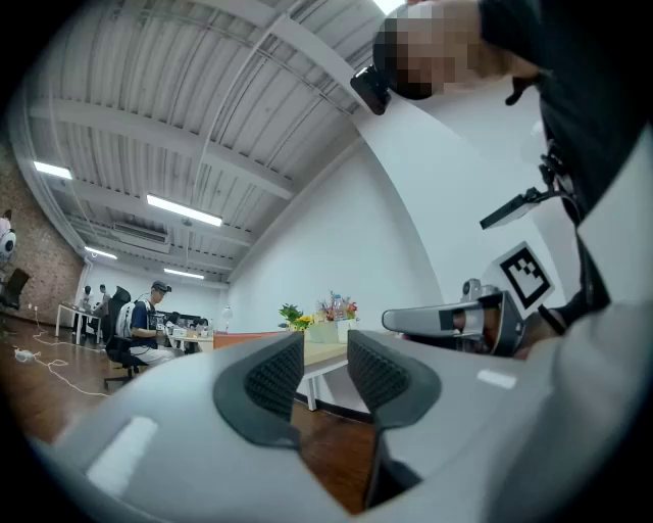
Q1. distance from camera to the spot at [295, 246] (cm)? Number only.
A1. 216.6

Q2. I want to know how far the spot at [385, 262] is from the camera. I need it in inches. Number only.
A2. 46.1

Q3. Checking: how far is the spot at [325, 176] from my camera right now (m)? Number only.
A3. 1.976

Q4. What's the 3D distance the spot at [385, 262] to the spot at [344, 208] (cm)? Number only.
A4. 77.5

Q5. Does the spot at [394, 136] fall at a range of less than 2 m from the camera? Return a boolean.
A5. True

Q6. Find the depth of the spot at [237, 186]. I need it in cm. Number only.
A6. 229.4

